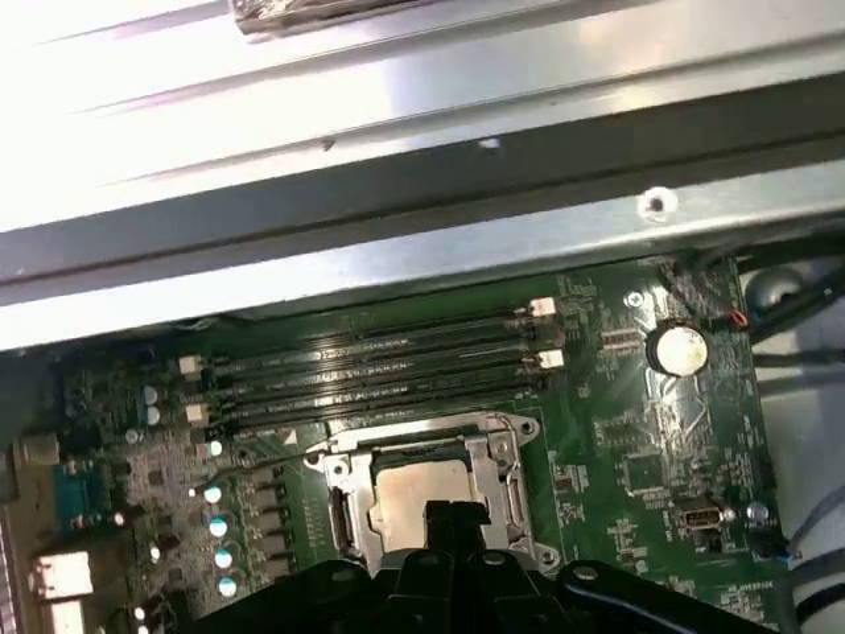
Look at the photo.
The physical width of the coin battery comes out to 2.4 cm.
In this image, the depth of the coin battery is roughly 21.4 cm.
